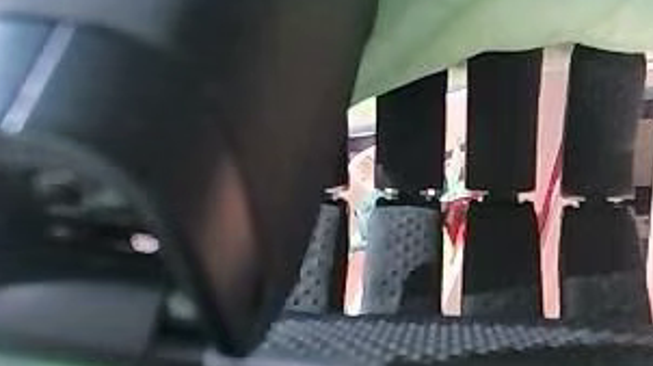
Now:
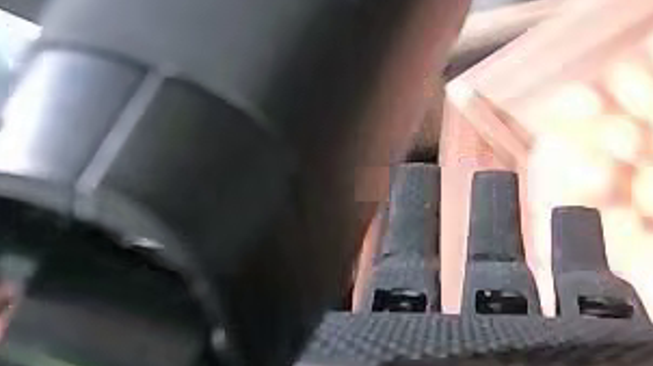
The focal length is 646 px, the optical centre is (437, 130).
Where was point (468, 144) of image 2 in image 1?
out of view
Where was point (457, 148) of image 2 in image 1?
out of view
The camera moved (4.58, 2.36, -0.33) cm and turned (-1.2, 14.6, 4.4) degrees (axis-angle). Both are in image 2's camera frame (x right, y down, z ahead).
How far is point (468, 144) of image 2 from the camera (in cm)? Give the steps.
Same point in image 1: out of view, so can't triangulate
Depth: about 70.5 cm
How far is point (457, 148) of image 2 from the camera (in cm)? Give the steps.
Same point in image 1: out of view, so can't triangulate
Depth: about 68.8 cm
